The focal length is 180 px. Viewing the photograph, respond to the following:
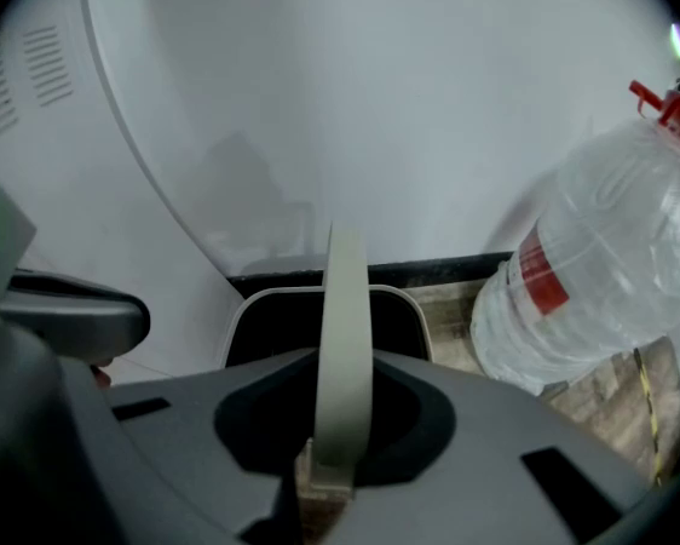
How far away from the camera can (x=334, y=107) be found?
158 mm

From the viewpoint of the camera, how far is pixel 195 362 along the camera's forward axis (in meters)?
0.29

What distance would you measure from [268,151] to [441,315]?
0.47 meters

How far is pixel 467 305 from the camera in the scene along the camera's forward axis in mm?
409

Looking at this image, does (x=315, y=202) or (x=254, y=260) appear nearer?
(x=315, y=202)

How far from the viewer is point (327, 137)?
0.610ft

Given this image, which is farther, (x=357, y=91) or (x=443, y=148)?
(x=443, y=148)

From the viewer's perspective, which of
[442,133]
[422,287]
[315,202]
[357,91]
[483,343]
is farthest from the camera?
[422,287]

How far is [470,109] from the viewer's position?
0.482ft

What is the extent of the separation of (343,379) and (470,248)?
1.348 feet

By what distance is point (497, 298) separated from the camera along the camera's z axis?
279 mm

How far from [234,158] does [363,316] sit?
0.836 ft

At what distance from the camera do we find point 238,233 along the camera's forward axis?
0.993 feet

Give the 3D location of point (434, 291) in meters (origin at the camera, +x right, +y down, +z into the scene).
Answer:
(0.243, 0.050, 0.441)

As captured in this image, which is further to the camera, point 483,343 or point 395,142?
point 483,343

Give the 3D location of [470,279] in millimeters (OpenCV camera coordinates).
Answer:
(347, 22, 434)

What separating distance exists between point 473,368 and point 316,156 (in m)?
0.50

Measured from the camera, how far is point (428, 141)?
18.7cm

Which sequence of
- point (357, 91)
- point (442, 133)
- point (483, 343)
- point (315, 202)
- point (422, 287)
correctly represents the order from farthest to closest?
point (422, 287) > point (483, 343) > point (315, 202) > point (442, 133) > point (357, 91)

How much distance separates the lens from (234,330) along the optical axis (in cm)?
22.9

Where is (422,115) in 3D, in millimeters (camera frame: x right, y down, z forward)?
(101, -183, 162)

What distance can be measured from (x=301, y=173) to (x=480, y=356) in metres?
0.46

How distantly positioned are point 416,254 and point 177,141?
1.498 ft
